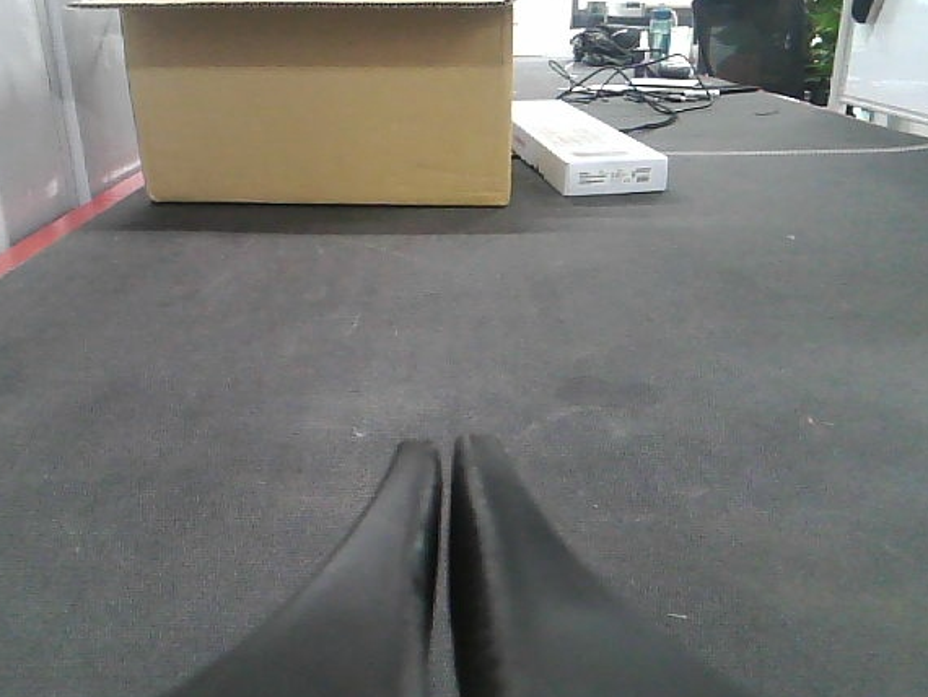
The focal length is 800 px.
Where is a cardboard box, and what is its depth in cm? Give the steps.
Pixel: (275, 98)
Endpoints: (132, 100), (510, 100)
Size in pixels = 510 − 132 = 378 px
True size ≈ 43.6 cm
Depth = focal length × true size ÷ size in pixels = 800 × 43.6 ÷ 378 = 92.3 cm
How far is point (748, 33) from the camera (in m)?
3.06
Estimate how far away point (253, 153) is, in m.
0.96
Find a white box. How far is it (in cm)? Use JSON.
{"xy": [583, 155], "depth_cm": 104.5}
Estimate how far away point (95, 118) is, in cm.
109.5
